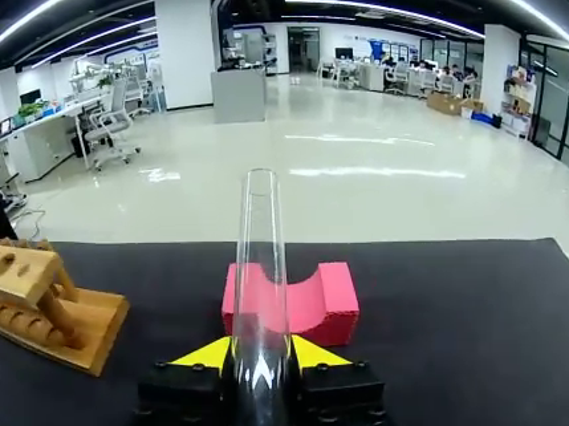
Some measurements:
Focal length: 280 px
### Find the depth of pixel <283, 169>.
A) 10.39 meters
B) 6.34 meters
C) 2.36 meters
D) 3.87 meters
C)

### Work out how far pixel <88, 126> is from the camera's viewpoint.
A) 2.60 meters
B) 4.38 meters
A)

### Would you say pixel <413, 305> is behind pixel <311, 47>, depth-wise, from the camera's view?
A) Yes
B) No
B)

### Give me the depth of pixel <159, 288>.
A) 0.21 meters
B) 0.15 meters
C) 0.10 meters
A)

